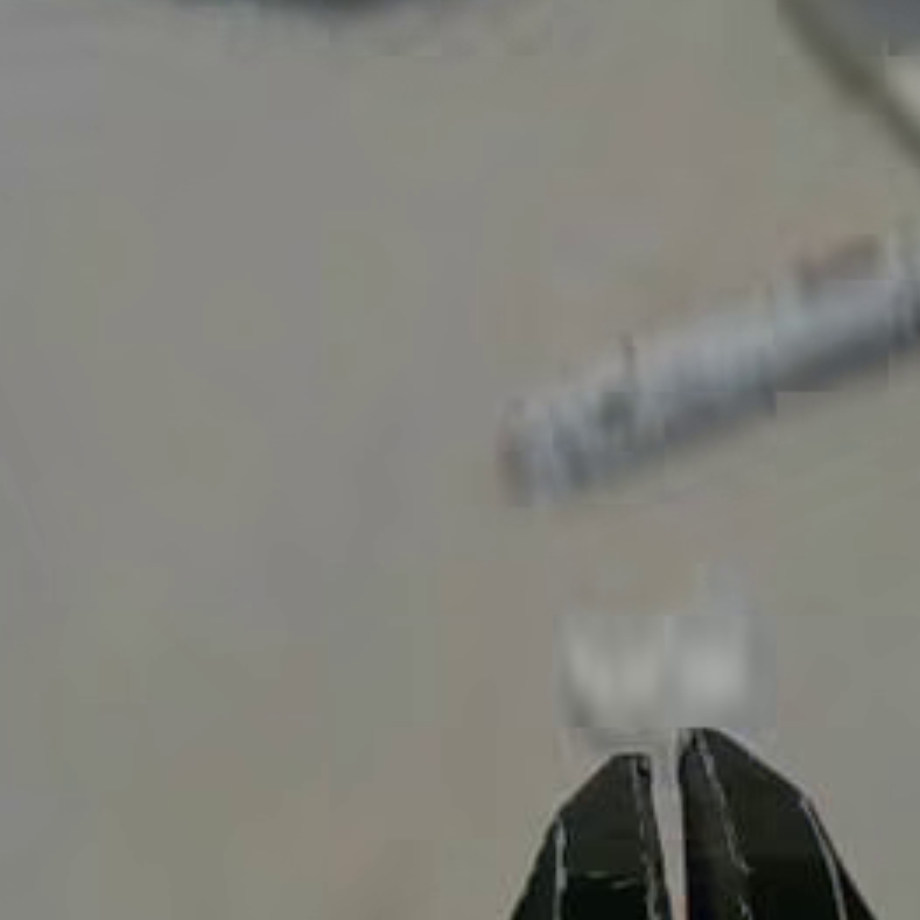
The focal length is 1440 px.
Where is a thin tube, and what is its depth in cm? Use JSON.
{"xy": [764, 351], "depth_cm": 37.0}
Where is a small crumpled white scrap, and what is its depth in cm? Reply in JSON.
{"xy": [659, 669], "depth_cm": 33.7}
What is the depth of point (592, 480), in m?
0.379
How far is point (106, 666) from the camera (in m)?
0.394
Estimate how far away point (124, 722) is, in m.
0.379
